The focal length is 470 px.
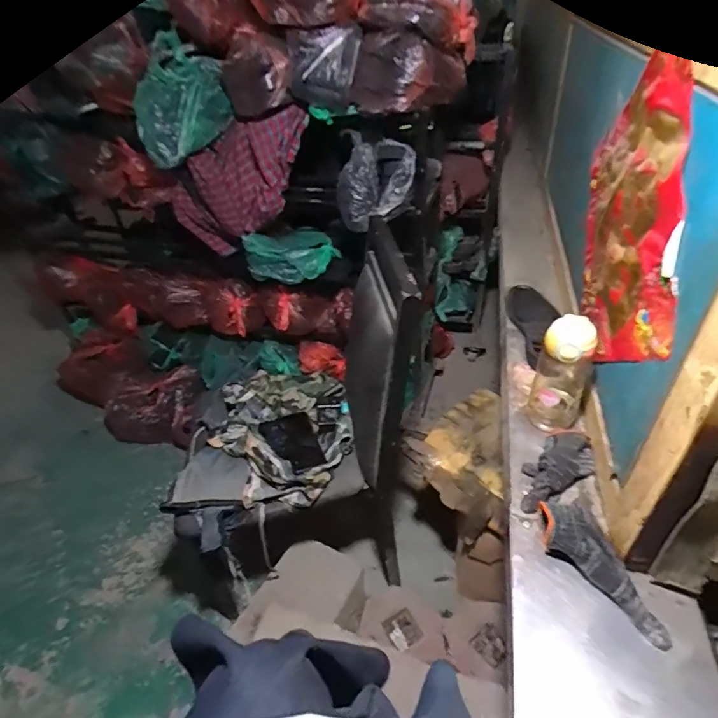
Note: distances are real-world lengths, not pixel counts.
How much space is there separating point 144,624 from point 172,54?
1.385 metres

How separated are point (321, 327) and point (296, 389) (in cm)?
43.0

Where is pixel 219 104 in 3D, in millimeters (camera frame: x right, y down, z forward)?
(-340, -618, 1133)

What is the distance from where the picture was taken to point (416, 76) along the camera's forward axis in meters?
0.974

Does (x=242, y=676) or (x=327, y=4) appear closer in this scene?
(x=242, y=676)

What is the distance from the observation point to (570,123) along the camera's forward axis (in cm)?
122.9

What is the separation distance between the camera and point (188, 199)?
125.7cm

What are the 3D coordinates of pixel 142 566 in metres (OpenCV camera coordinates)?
(-0.618, 0.594, 1.332)

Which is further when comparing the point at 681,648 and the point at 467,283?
the point at 467,283

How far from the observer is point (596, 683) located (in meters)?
0.488

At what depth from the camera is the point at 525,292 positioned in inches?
41.59

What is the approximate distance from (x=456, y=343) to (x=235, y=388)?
1.053 m

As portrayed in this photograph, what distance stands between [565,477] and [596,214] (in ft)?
1.507

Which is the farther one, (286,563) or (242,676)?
(286,563)

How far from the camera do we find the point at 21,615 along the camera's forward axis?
1275 millimetres

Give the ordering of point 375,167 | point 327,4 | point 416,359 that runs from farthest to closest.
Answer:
point 416,359, point 375,167, point 327,4

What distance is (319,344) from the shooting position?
5.036ft

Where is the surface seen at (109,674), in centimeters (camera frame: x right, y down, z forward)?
(-61.3, 77.4, 114.3)

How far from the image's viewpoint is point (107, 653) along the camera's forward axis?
46.43 inches

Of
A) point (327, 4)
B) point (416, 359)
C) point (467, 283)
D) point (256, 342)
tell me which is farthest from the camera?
point (467, 283)

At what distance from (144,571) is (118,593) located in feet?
0.255

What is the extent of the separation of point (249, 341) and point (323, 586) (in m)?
0.852

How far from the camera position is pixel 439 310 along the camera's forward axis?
5.861 ft
